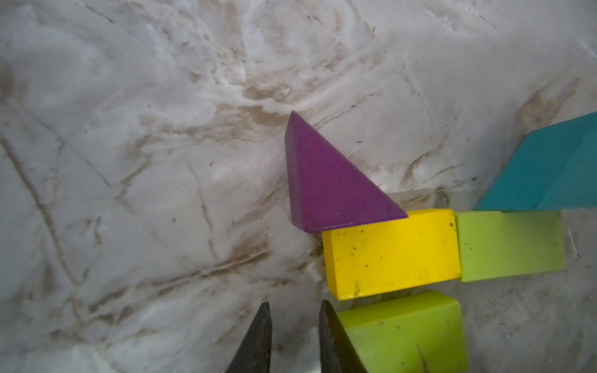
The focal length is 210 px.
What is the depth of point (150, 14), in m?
0.096
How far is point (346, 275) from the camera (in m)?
0.088
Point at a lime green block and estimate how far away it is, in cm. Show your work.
Position in the image: (511, 244)
Opposite edges: (509, 212), (513, 275)
Span in pixels = √((513 − 509)² + (275 − 212)²) = 63 px
Real span ≈ 2.8 cm
Depth = focal length × real span / span in pixels = 210 × 2.8 / 63 = 9.3 cm
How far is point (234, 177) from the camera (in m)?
0.098
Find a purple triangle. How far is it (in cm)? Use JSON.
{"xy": [336, 198], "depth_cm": 7.4}
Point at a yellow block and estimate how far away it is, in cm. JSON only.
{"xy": [392, 255], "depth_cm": 9.2}
